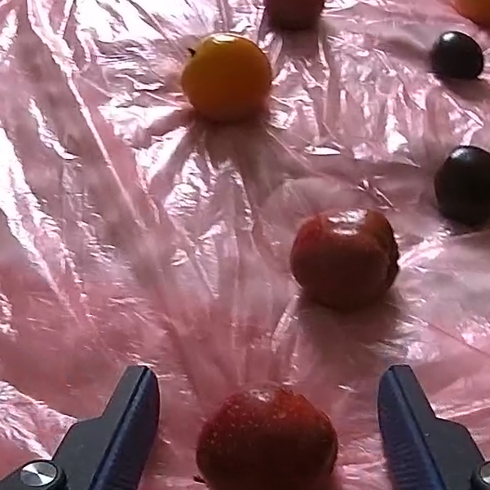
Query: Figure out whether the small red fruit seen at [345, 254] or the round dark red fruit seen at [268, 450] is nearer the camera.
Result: round dark red fruit
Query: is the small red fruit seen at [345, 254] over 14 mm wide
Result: yes
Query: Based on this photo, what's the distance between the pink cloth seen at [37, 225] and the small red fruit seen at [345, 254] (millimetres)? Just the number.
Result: 101
